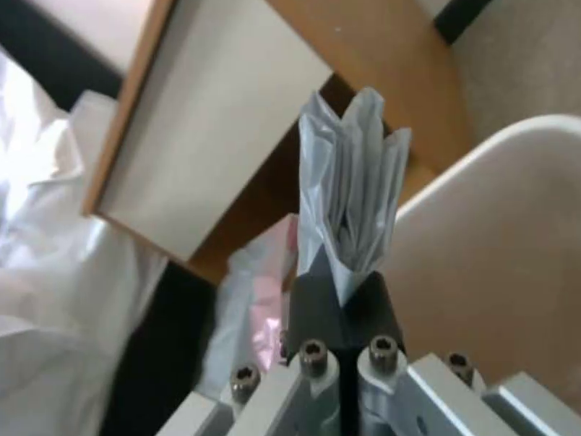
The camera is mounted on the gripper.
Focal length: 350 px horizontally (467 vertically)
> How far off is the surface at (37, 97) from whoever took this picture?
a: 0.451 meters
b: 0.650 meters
b: 0.650 meters
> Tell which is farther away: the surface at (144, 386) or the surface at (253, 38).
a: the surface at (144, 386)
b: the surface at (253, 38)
a: the surface at (144, 386)
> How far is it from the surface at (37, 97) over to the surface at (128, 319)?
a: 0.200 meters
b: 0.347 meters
b: 0.347 meters
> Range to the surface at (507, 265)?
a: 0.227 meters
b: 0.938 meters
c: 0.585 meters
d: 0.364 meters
a: 0.227 meters
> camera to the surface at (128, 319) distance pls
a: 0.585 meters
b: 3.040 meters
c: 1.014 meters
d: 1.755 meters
a: 0.585 meters
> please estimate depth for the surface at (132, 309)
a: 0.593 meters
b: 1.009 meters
a: 0.593 meters
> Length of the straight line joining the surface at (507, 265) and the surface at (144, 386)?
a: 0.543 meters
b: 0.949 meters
a: 0.543 meters
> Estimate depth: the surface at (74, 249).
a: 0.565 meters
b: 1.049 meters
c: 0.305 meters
a: 0.565 meters
